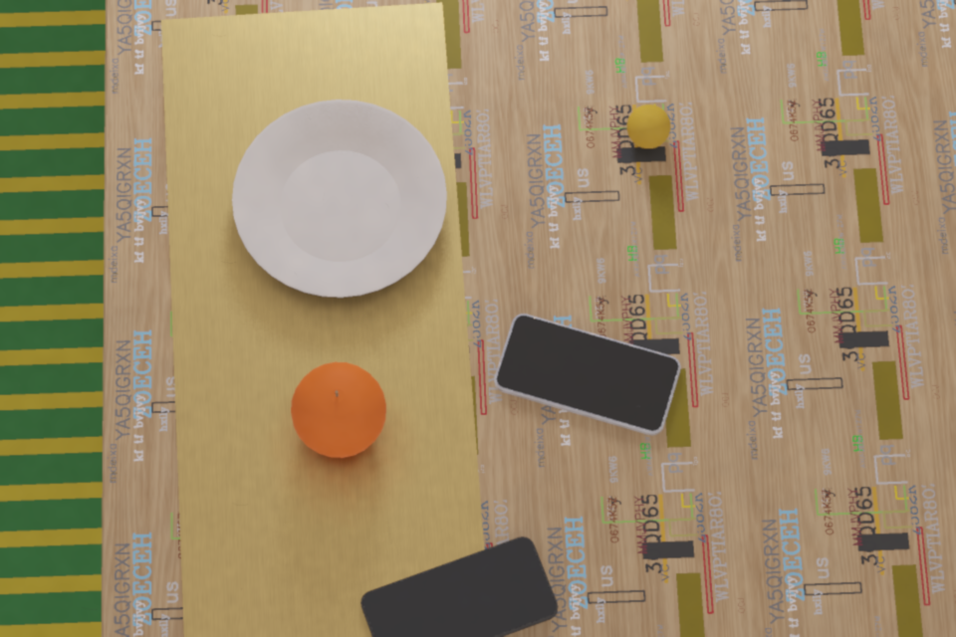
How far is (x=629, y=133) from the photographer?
2464 mm

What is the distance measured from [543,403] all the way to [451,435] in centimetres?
8.5

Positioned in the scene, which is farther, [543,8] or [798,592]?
[543,8]

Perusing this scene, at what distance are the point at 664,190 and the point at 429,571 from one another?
1.364 ft

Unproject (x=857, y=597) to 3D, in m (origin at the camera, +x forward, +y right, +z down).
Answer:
(2.340, 0.325, 0.239)

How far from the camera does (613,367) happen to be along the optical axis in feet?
7.879

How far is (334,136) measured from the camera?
8.115 feet

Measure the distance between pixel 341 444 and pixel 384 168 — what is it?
11.20 inches

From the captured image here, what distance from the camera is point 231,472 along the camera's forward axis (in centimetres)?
237.1

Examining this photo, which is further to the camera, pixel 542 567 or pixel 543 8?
pixel 543 8

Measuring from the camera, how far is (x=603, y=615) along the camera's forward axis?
233.2 centimetres

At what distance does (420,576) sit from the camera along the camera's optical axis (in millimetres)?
2332

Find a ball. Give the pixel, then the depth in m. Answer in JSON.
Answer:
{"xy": [648, 126], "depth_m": 2.450}

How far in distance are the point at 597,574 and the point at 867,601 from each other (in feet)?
0.760

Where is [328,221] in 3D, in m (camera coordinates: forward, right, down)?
(2.450, -0.134, -0.087)

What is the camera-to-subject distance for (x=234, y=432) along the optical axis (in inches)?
93.86

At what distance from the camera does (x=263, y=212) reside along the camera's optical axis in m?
2.445
